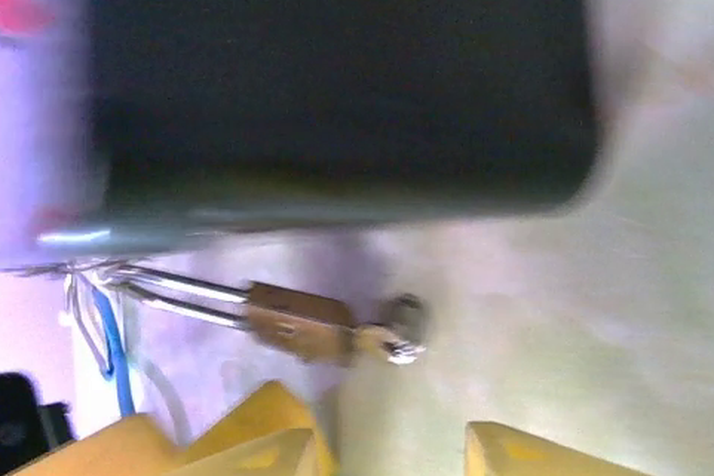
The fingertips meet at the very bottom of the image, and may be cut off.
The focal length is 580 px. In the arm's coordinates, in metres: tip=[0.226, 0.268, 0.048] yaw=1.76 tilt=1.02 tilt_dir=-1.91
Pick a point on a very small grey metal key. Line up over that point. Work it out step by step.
Very small grey metal key: at (398, 344)
Spot straight below the gripper: (547, 407)
Error right in the image ≈ -0.048 m
Error up in the image ≈ 0.006 m
Image right, in the arm's axes = (cos(yaw), sin(yaw)) = (cos(1.76), sin(1.76)) = (-0.188, 0.982)
Image up, in the arm's axes = (-sin(yaw), cos(yaw)) = (-0.982, -0.188)
Move = error right · image right + error up · image up = -0.048 · (-0.188, 0.982) + 0.006 · (-0.982, -0.188) = (0.003, -0.048) m
Target = tip + move = (0.226, 0.268) + (0.003, -0.048) = (0.229, 0.220) m
Distance to move = √(0.003² + (-0.048)²) = 0.048 m
Lined up before the move (within 0.02 m)? 0.048 ≥ 0.02, so no
